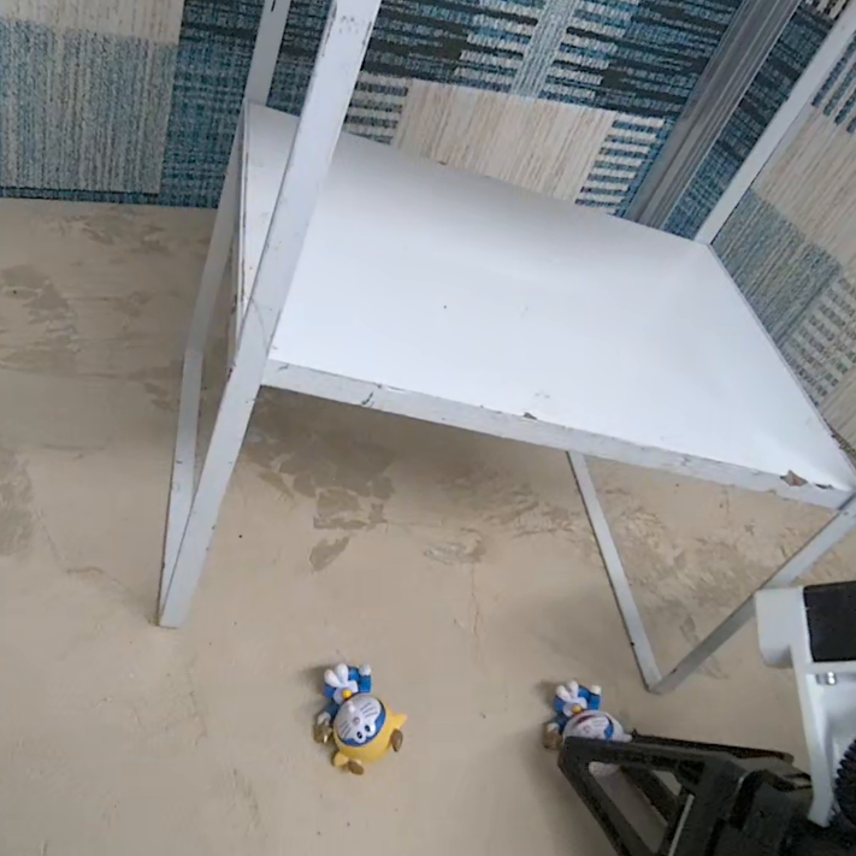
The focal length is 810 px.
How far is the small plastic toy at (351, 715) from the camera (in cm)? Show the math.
Physical size ≈ 4.6 cm
Endpoints: (323, 678), (382, 757)
Apparent size = √((382 − 323)² + (757 − 678)²) = 99 px
Distance from the camera = focal length × physical size ÷ apparent size = 810 × 4.6 ÷ 99 = 37.6 cm
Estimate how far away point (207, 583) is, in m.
0.42
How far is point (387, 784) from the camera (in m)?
0.38
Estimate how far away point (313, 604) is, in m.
0.44
